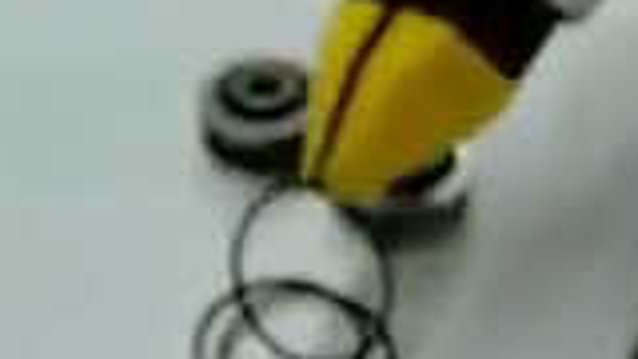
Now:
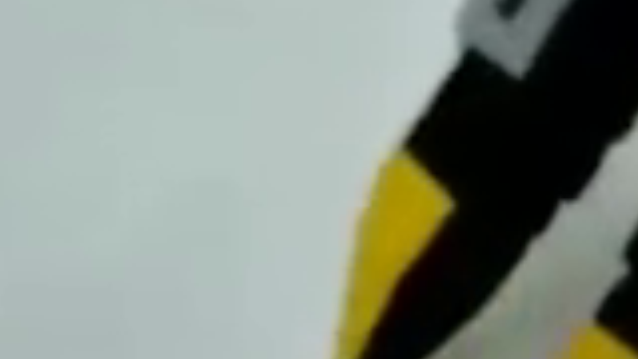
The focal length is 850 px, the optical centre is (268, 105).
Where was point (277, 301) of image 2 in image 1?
[268, 23]
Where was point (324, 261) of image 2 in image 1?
[298, 10]
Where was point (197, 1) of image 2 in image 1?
out of view
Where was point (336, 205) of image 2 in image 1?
out of view
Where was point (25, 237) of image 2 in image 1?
out of view
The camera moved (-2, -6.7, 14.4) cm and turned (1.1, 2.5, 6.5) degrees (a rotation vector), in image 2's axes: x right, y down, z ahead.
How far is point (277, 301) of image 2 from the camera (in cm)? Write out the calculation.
Match in image 1: (268, 23)
Lens distortion: small
With the camera's turn undone = (268, 23) rotated by (-1.1, -2.5, -6.5) degrees = (223, 42)
Disparity in y = 42 − 301 = -259 px
Pixels from centre = 42 − 105 = -63 px
Depth = (focal length × move down − pixels from centre × move ahead) ÷ disparity = (850 × (-6.7) − (-63) × 14.4) ÷ (-259) = (-5695 − (-907.2)) ÷ (-259) = -4787.8 ÷ (-259) = 18.5 cm
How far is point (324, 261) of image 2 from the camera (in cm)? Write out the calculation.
Match in image 1: (298, 10)
Lens distortion: small
With the camera's turn undone = (298, 10) rotated by (-1.1, -2.5, -6.5) degrees = (251, 26)
Disparity in y = 26 − 261 = -235 px
Pixels from centre = 26 − 105 = -79 px
Depth = (focal length × move down − pixels from centre × move ahead) ÷ disparity = (850 × (-6.7) − (-79) × 14.4) ÷ (-235) = (-5695 − (-1137.6)) ÷ (-235) = -4557.4 ÷ (-235) = 19.4 cm
